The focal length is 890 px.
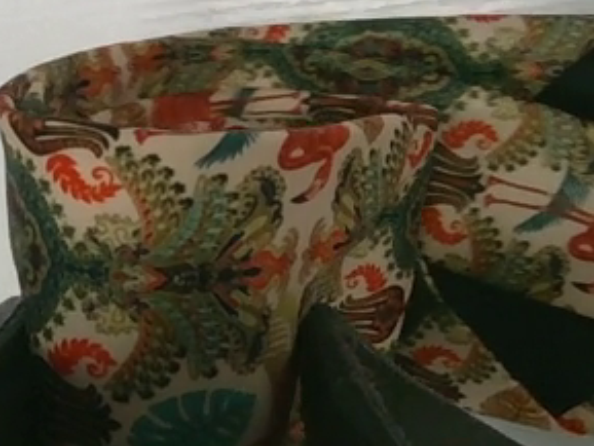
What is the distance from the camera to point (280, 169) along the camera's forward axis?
0.11 metres

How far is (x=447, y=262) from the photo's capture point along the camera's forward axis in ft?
0.56

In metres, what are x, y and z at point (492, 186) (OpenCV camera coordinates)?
(0.035, -0.007, 0.165)

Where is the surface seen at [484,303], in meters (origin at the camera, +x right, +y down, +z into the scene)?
(0.034, 0.015, 0.170)

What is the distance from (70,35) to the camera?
20.1cm

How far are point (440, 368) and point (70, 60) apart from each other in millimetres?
90

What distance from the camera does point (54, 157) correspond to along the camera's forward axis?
0.11m

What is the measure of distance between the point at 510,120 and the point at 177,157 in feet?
0.26

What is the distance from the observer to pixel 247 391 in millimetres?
119

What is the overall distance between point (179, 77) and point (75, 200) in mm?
47

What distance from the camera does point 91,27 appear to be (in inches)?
7.85

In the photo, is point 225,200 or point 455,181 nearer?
point 225,200

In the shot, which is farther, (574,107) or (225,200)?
(574,107)

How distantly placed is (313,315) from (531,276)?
0.05 meters

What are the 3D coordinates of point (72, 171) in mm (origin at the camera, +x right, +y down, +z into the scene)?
(-27, -6, 106)

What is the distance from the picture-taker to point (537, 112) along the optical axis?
0.16 metres

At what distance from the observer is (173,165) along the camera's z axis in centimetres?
10.4

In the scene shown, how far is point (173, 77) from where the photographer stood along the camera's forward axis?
14.7cm

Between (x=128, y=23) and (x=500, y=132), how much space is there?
0.09 meters
